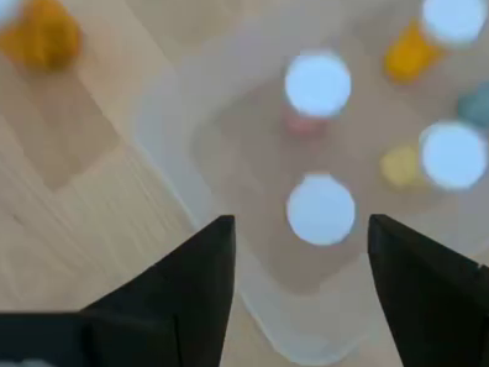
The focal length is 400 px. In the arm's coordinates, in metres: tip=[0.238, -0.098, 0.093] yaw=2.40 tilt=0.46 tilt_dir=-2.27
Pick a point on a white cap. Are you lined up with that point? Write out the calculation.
White cap: at (322, 208)
Going straight down, the gripper lands at: (292, 221)
Offset right in the picture ≈ 0.012 m
Offset up in the picture ≈ 0.005 m
Picture right, in the arm's axes = (cos(yaw), sin(yaw)) = (cos(2.40), sin(2.40)) = (-0.737, 0.675)
Picture up, in the arm's axes = (-sin(yaw), cos(yaw)) = (-0.675, -0.737)
Move = offset right · picture right + offset up · picture up = 0.012 · (-0.737, 0.675) + 0.005 · (-0.675, -0.737) = (-0.012, 0.004) m
Goal = tip + move = (0.238, -0.098) + (-0.012, 0.004) = (0.226, -0.094) m
Length of the move = √((-0.012)² + 0.004²) = 0.013 m
Lined up (within 0.02 m)? 0.013 < 0.02, so yes
